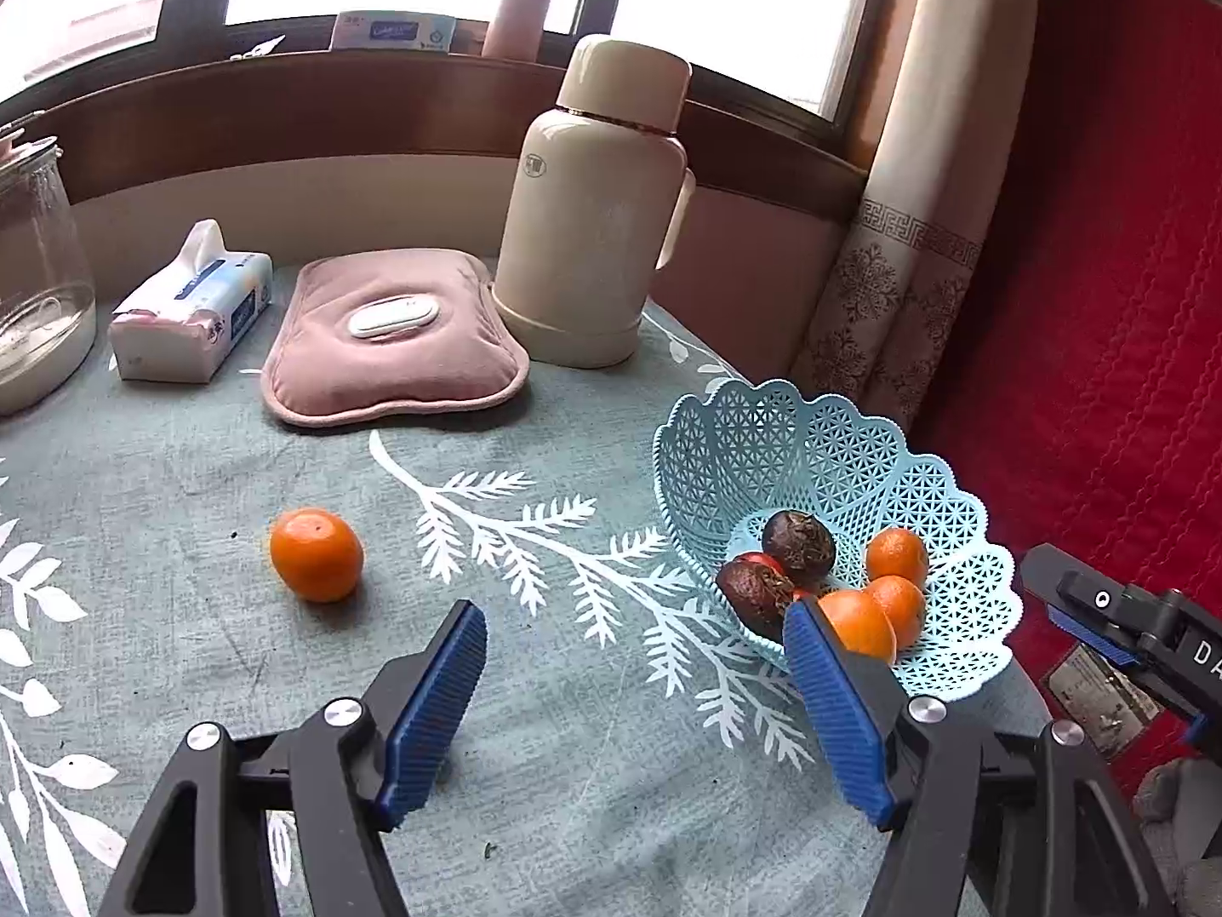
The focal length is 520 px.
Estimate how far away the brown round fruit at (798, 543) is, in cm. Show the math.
Physical size ~ 4.2 cm
Opposite edges: (772, 515), (827, 573)
Apparent size = sqrt((827 - 772)**2 + (573 - 515)**2) = 80 px
Distance from the camera = focal length * physical size / apparent size = 520 * 4.2 / 80 = 27.3 cm
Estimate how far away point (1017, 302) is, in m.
0.771
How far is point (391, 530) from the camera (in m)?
0.226
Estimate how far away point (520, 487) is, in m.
0.270
